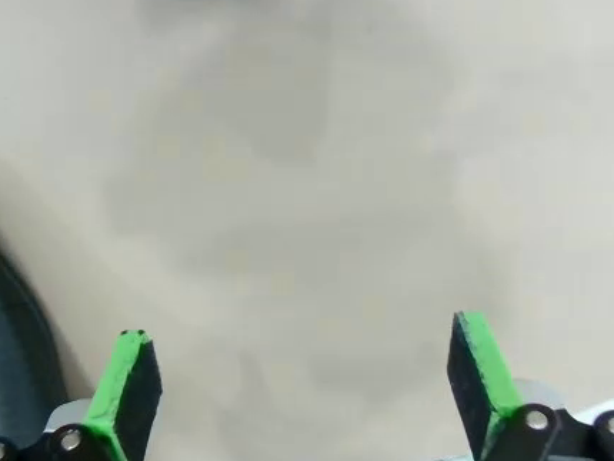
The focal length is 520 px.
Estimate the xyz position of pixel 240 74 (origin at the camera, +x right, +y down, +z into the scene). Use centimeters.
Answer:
(-2.7, -6.3, 20.2)

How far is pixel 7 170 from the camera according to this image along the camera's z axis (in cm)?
21.3

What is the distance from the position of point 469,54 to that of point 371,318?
0.449 feet

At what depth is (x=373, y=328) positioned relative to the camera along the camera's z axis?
26.4 centimetres

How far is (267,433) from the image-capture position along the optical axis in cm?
29.7

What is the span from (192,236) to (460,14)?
15.3 cm

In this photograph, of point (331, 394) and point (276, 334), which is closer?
point (276, 334)

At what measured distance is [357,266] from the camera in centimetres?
24.6

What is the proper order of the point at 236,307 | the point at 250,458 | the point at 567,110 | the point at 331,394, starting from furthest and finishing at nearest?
the point at 250,458 > the point at 331,394 > the point at 236,307 > the point at 567,110

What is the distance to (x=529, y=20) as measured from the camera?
19.6 cm

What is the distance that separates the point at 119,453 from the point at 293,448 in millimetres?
231

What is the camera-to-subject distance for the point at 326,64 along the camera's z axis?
202 mm

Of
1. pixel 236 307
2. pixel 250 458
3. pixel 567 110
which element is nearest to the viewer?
pixel 567 110

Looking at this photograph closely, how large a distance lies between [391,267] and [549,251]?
0.279 feet

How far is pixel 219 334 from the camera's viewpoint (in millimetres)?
260

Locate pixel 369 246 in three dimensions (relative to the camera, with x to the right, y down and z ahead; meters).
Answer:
(0.029, 0.007, 0.241)

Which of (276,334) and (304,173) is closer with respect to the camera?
(304,173)

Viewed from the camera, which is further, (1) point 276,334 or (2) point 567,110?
(1) point 276,334

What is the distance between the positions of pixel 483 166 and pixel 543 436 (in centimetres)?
16.2

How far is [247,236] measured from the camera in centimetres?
23.5

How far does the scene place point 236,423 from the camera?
292 mm

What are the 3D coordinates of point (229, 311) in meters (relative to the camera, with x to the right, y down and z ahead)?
(-0.039, 0.041, 0.254)

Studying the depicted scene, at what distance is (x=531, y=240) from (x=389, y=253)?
75 millimetres
